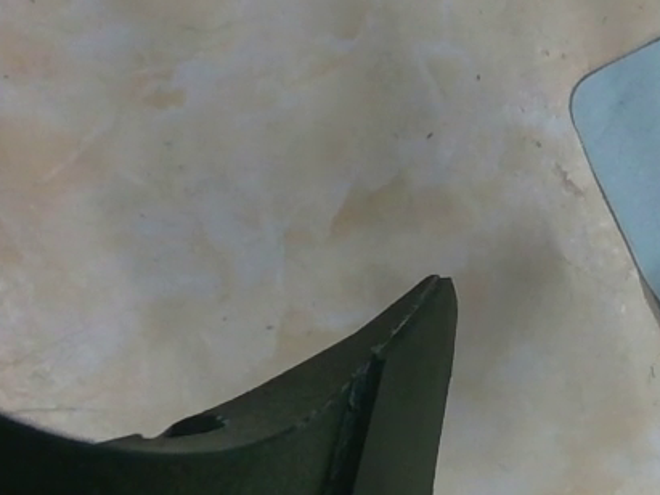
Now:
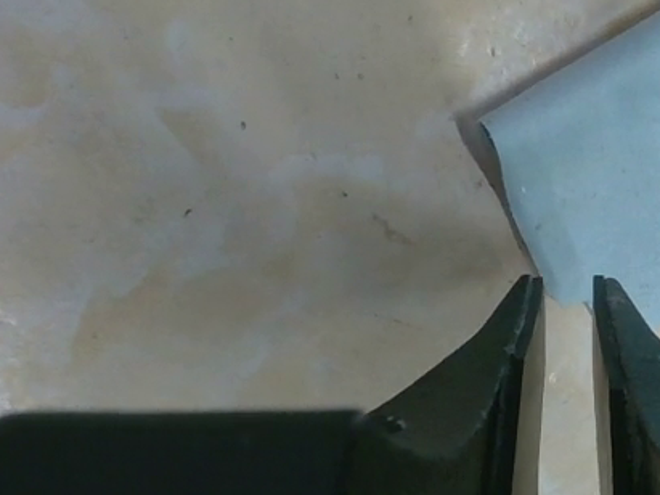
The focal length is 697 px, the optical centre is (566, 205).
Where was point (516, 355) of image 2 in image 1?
on the gripper
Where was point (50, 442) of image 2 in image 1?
on the gripper
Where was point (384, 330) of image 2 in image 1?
[551, 263]
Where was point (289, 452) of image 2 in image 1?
on the gripper
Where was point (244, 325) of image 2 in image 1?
[451, 234]
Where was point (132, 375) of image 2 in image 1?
[366, 256]
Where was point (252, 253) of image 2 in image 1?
[467, 176]
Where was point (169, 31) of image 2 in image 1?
[443, 1]
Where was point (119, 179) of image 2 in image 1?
[390, 101]
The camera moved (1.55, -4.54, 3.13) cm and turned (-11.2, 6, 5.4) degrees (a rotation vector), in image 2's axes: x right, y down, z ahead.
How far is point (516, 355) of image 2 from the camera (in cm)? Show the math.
Same point in image 1: it moves with the camera, so can't triangulate
Estimated depth ≈ 9.9 cm
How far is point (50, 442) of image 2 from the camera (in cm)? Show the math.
Same point in image 1: it moves with the camera, so can't triangulate
Estimated depth ≈ 3.3 cm
